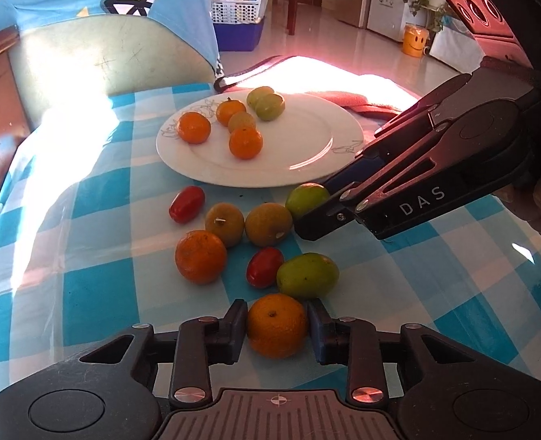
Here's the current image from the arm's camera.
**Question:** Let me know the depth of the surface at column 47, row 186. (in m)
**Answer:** The depth is 0.254m.

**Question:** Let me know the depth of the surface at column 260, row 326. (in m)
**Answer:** The depth is 0.130m.

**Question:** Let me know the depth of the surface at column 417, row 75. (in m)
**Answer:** The depth is 1.662m.

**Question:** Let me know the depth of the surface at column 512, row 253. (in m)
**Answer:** The depth is 0.205m.

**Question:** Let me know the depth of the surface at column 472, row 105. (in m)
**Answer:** The depth is 0.116m.

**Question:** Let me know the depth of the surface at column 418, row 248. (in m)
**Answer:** The depth is 0.204m.

